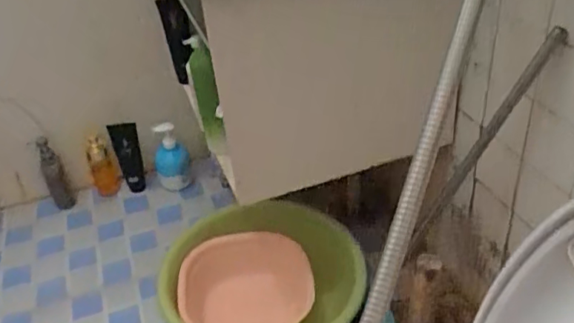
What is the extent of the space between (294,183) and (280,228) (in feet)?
0.871

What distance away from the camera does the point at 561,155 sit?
955 mm

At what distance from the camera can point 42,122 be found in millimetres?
1617

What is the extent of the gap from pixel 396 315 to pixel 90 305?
692 mm

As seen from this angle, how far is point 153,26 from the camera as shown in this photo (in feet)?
4.426

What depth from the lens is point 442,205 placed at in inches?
47.74

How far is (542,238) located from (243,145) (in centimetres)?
91.1

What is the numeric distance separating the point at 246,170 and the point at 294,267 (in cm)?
25.3

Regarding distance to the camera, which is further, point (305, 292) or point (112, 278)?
point (112, 278)

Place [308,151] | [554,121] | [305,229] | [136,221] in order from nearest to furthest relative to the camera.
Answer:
[554,121] → [308,151] → [305,229] → [136,221]

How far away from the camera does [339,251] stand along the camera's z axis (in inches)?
52.61

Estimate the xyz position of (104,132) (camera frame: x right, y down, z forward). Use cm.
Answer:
(-50.7, -7.9, 158.1)

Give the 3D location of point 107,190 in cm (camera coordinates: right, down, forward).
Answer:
(-50.6, 8.0, 160.7)

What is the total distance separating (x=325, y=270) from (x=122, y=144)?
0.669 meters

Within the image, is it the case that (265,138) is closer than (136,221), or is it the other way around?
(265,138)

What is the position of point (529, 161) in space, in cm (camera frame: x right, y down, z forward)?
(42.3, 0.1, 99.5)

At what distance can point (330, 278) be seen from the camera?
136.4 cm

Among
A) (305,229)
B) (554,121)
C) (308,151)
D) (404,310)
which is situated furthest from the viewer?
(305,229)

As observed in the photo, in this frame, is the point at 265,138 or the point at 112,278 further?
the point at 112,278

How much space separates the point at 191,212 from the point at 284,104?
630mm

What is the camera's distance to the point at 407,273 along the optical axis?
1.121 metres

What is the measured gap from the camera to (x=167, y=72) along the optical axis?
4.643 feet

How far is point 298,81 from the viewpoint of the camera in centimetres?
82.0
